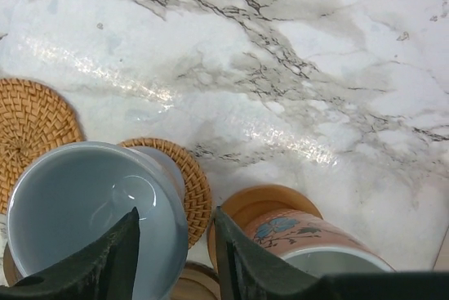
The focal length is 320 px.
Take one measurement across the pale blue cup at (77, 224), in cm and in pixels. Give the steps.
True span ≈ 8.5 cm
Edge pixels: (8, 208), (187, 252)
Span in pixels = √((187 - 8)² + (252 - 208)²) = 184 px
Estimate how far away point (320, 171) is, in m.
0.23
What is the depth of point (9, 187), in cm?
25.1
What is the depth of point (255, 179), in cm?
24.0
